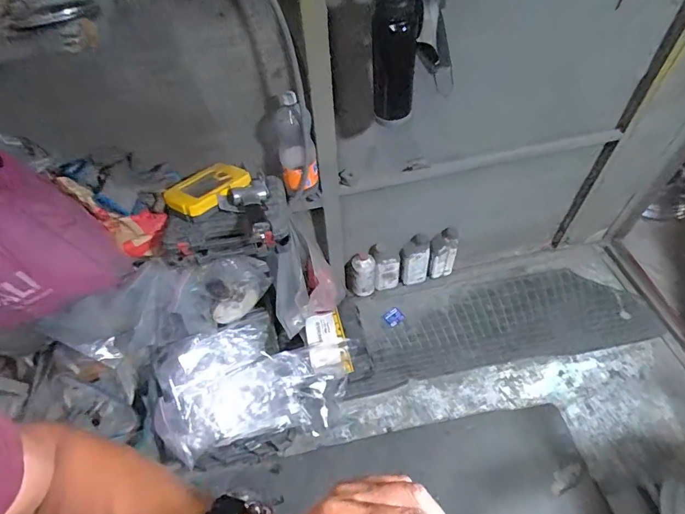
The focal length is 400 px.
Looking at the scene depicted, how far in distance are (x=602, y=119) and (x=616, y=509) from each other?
102.7cm

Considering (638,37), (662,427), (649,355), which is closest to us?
(638,37)

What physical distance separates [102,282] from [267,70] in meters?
0.60

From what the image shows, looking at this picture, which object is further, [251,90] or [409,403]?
[409,403]

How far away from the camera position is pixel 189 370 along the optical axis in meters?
1.10

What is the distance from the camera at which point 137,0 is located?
704 mm

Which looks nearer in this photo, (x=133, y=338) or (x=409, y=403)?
(x=133, y=338)

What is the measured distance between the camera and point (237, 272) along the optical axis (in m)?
1.02

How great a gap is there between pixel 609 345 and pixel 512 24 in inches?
41.03

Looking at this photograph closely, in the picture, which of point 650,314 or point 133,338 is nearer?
point 133,338

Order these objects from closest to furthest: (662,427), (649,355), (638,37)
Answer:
1. (638,37)
2. (662,427)
3. (649,355)

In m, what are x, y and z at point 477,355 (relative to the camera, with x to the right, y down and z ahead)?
(0.453, 0.330, 1.349)

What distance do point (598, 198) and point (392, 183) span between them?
71.9 cm

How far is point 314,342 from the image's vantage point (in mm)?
1266

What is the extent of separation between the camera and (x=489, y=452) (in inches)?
46.72

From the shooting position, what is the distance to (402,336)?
4.567ft

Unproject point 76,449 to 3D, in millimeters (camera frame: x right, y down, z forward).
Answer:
(-213, 153, 322)

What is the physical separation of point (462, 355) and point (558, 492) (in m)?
0.45

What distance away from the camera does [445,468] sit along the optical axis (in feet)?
3.90

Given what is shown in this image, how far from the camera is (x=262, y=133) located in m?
0.94

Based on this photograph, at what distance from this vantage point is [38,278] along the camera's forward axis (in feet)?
2.53

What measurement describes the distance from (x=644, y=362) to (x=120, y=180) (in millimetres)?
1570

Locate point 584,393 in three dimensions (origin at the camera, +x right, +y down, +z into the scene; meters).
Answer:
(0.747, 0.420, 1.241)
